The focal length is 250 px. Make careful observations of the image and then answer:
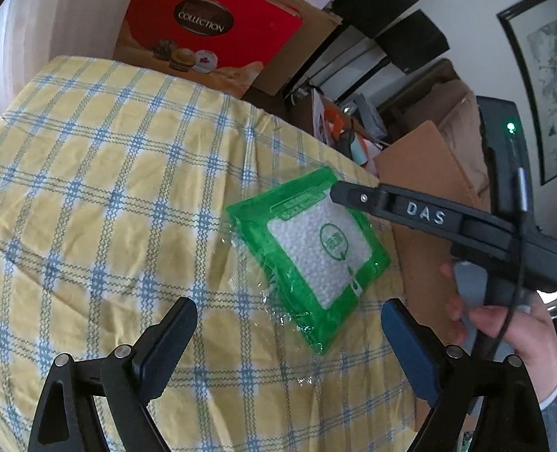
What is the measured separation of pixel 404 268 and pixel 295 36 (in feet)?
1.65

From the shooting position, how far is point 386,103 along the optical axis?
89.0 cm

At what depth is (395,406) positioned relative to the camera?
6.77 inches

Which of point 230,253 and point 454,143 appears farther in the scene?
point 454,143

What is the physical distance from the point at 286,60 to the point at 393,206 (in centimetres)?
52.3

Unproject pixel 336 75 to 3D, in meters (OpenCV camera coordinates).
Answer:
(0.227, -0.608, 0.838)

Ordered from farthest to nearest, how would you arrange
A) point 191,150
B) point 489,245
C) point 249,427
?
point 191,150
point 249,427
point 489,245

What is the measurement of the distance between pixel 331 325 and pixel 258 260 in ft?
0.23

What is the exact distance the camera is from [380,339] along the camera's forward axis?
197mm

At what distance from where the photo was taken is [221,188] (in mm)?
164

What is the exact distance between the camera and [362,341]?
0.18m

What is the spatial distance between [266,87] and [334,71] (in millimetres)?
453

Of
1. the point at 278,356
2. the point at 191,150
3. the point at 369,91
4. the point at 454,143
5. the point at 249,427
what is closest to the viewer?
the point at 249,427

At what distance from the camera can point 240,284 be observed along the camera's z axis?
0.14m

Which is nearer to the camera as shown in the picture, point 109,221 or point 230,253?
point 109,221

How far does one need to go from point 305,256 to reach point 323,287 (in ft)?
0.09

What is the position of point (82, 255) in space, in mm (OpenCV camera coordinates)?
(-103, 15, 98)

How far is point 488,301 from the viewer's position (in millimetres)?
105

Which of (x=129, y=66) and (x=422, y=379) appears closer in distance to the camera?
(x=422, y=379)

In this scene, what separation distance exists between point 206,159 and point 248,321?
113 mm

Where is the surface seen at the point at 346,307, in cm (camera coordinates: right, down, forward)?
(5.2, 6.2, 17.6)

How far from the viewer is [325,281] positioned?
170 millimetres

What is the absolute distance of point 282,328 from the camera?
5.81 inches
